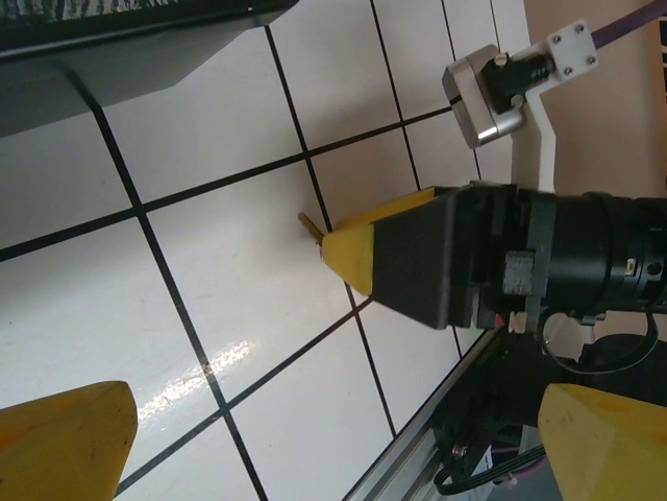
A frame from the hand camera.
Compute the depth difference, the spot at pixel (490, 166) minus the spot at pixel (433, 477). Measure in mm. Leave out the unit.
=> 79
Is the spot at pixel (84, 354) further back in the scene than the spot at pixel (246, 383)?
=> no
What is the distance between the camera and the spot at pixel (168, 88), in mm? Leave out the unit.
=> 181
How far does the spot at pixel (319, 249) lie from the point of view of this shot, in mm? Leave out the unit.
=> 240
